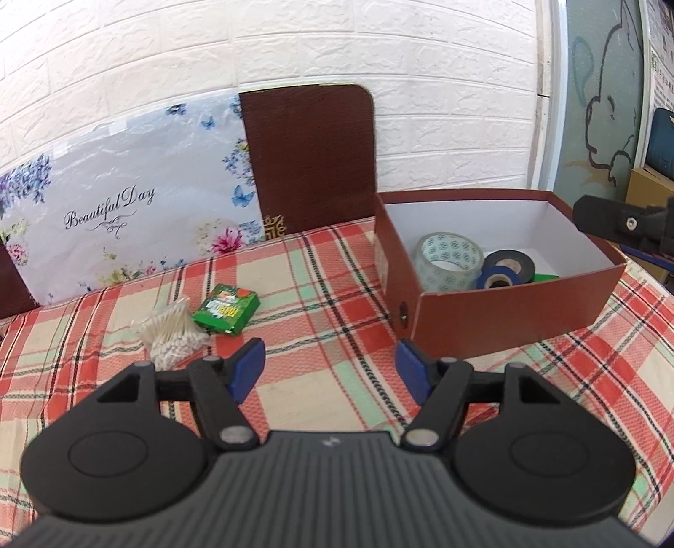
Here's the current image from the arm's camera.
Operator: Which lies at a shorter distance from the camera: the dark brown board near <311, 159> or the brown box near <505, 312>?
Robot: Of the dark brown board near <311, 159> and the brown box near <505, 312>, nearest the camera position is the brown box.
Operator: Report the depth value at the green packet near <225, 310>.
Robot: The distance from the camera to the green packet near <225, 310> is 342 mm.
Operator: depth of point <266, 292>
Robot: Seen from the camera, point <266, 292> lies at a depth of 391 mm.
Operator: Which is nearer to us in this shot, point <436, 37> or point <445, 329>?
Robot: Comparing how far point <436, 37> and point <445, 329> are from the camera, the nearer is point <445, 329>.
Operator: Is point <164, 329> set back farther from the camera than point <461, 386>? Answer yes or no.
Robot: Yes.
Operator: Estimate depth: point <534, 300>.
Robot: The depth at point <534, 300> is 237 mm.
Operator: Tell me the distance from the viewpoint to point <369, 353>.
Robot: The z-distance from the camera to point <369, 353> is 306 mm.
